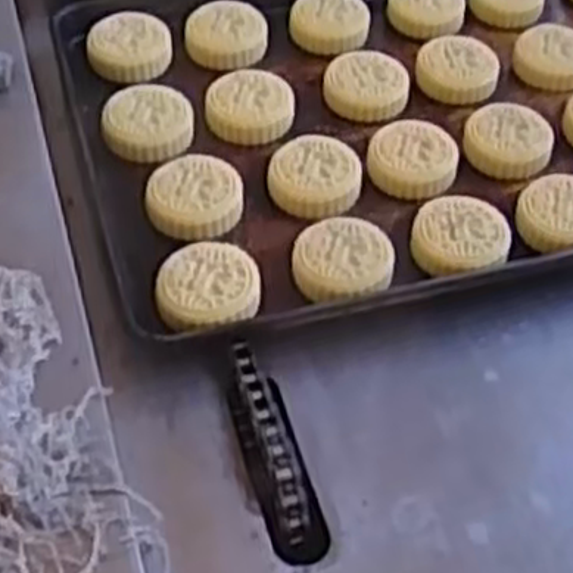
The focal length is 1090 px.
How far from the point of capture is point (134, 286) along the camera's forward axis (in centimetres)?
76.3

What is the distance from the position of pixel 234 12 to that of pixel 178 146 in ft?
0.528

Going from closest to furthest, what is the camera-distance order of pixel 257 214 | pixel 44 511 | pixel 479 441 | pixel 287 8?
1. pixel 44 511
2. pixel 479 441
3. pixel 257 214
4. pixel 287 8

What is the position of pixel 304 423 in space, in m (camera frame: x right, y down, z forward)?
(0.012, 0.089, 0.722)

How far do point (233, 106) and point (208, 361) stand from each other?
233mm

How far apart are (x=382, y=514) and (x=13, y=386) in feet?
0.774

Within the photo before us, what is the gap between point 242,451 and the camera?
2.340 feet

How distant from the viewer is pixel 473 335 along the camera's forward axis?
77.9cm

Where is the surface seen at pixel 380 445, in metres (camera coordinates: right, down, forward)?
(0.062, 0.103, 0.717)

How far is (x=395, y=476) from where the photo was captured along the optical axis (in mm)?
703

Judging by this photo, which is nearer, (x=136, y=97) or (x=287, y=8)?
(x=136, y=97)

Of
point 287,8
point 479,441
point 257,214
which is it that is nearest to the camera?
point 479,441

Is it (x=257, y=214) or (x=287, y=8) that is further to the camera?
(x=287, y=8)

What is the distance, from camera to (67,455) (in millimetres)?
635

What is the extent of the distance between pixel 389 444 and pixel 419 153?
0.243m

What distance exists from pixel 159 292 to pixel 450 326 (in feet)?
0.682

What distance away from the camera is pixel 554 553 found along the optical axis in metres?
0.670

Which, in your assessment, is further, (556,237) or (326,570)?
(556,237)

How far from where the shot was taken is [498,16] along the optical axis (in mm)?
999

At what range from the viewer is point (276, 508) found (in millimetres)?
682

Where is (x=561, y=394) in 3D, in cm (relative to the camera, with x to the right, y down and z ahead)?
(19.0, 7.4, 74.7)

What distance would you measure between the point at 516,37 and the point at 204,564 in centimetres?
55.1

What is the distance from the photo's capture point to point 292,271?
0.779 metres
